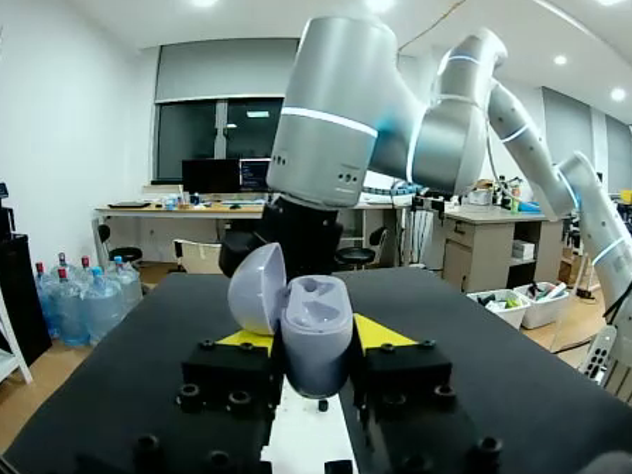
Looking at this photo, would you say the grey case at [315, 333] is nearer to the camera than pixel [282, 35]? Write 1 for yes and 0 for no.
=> 1
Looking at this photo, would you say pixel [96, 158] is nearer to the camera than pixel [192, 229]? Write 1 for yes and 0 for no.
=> 1
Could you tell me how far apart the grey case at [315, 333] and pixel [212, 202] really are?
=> approximately 2.71 m
